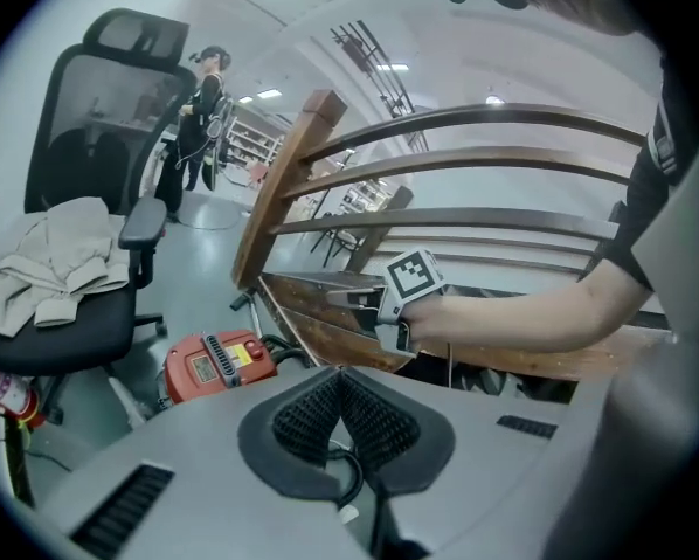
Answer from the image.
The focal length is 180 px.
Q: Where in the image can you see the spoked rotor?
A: I can't see the spoked rotor here.
Q: Report the point-to-point distance between the vacuum cleaner at column 219, row 361 and the spot at pixel column 484, row 378. No need to be exact.
A: About 76 cm.
